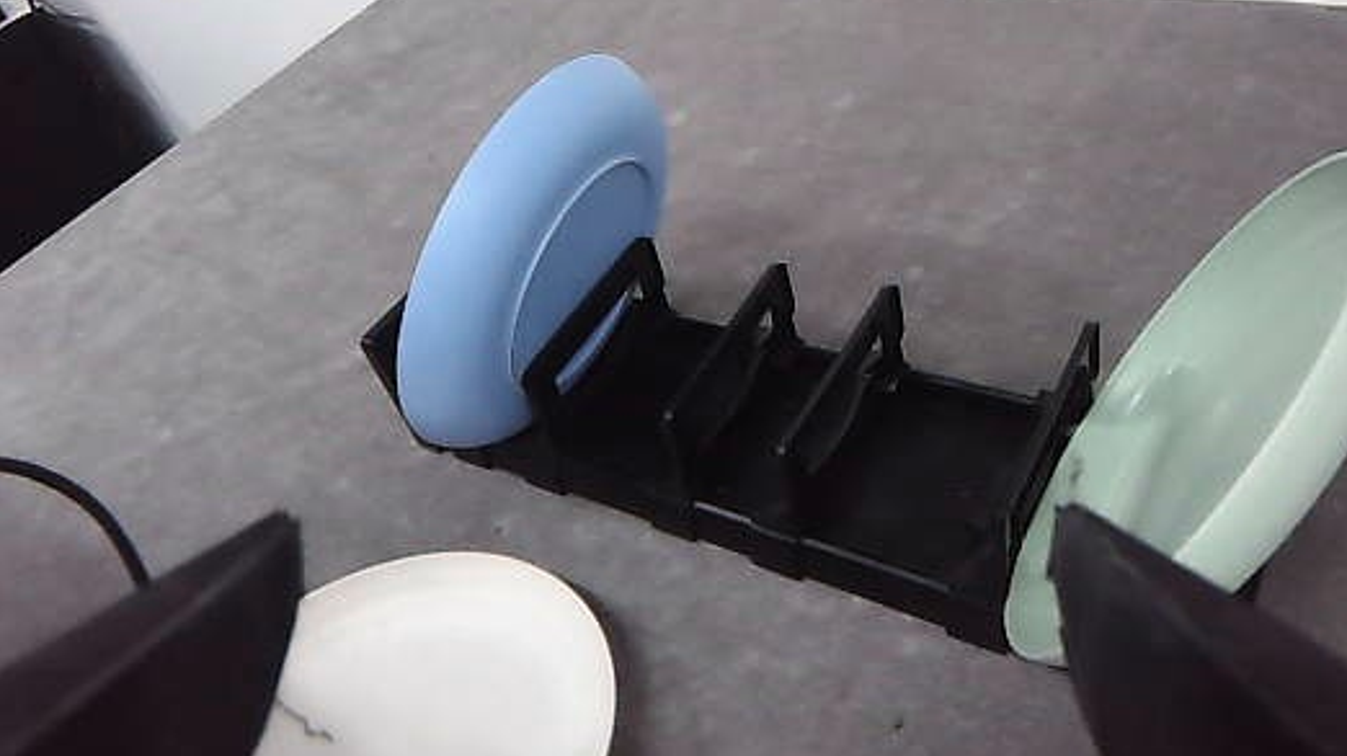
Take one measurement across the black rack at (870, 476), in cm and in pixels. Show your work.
Actual size ≈ 22.7 cm
Opposite edges: (566, 320), (1044, 486)
Size in pixels = √((1044 - 566)² + (486 - 320)²) = 506 px
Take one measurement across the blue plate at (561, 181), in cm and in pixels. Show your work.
Actual size ≈ 18.5 cm
Opposite edges: (411, 424), (639, 79)
Size in pixels = √((639 - 411)² + (424 - 79)²) = 414 px
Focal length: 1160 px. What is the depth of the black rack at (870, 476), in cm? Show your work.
Distance from the camera = focal length · actual size / size in pixels = 1160 · 22.7 / 506 = 52.0 cm
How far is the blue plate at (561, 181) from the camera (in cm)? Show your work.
Distance from the camera = focal length · actual size / size in pixels = 1160 · 18.5 / 414 = 51.8 cm
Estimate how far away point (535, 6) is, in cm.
100.5
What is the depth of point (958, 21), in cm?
80.8
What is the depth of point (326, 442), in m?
0.647
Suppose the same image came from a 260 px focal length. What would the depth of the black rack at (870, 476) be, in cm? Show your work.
Distance from the camera = focal length · actual size / size in pixels = 260 · 22.7 / 506 = 11.7 cm
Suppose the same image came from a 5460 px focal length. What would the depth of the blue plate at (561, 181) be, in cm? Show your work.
Distance from the camera = focal length · actual size / size in pixels = 5460 · 18.5 / 414 = 244.0 cm
